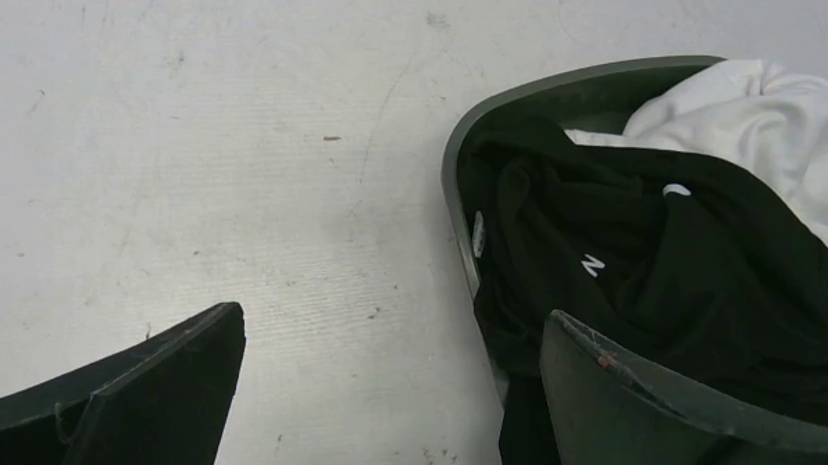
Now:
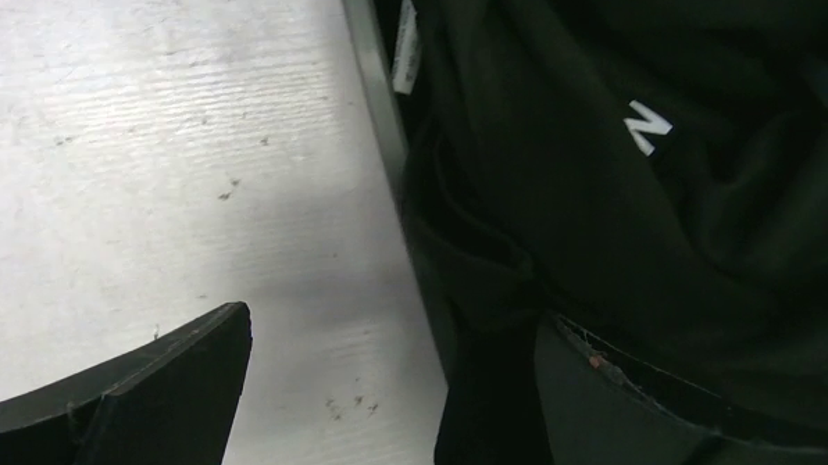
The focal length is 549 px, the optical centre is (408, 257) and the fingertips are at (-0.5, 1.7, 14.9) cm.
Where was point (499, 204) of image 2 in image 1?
[527, 303]
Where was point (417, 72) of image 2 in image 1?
[483, 247]
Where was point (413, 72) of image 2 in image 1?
[481, 247]
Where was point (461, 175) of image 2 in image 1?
[509, 294]
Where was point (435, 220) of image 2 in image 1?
[496, 317]
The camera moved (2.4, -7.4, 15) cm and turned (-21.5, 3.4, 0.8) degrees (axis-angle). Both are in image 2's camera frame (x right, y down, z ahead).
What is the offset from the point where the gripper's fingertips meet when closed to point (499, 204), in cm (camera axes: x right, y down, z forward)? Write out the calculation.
In image 1: (527, 303)
Lens distortion: small
Corrected for the turn = (527, 303) rotated by (21.5, -3.4, -0.8) degrees = (496, 91)
Disparity in y = 91 - 204 = -113 px
Pixels from centre = 91 - 257 = -166 px
Depth = (focal length × move down - pixels from centre × move ahead) / disparity = (549 × (-7.4) - (-166) × 15) / (-113) = (-4062.6 - (-2490)) / (-113) = -1572.6 / (-113) = 13.9 cm
Right of the camera = (x - centre x) × depth / focal length = (499 - 408) × 13.9 / 549 = 2.3 cm
Down from the camera = (y - centre y) × depth / focal length = (204 - 257) × 13.9 / 549 = -1.3 cm
Offset = (right, down, depth) - fingertips = (2.3, -1.3, 13.9) - (-0.5, 1.7, 14.9) = (2.8, -3.0, -1.0) cm
Between the fingers? no
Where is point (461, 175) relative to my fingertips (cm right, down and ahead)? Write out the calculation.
In image 1: (509, 294)
Lens distortion: small
Corrected for the turn = (509, 294) rotated by (21.5, -3.4, -0.8) degrees = (478, 82)
Disparity in y = 82 - 175 = -93 px
Pixels from centre = 82 - 257 = -175 px
Depth = (focal length × move down - pixels from centre × move ahead) / disparity = (549 × (-7.4) - (-175) × 15) / (-93) = (-4062.6 - (-2625)) / (-93) = -1437.6 / (-93) = 15.5 cm
Right of the camera = (x - centre x) × depth / focal length = (461 - 408) × 15.5 / 549 = 1.5 cm
Down from the camera = (y - centre y) × depth / focal length = (175 - 257) × 15.5 / 549 = -2.3 cm
Offset = (right, down, depth) - fingertips = (1.5, -2.3, 15.5) - (-0.5, 1.7, 14.9) = (2.0, -4.0, 0.6) cm
Between the fingers? no
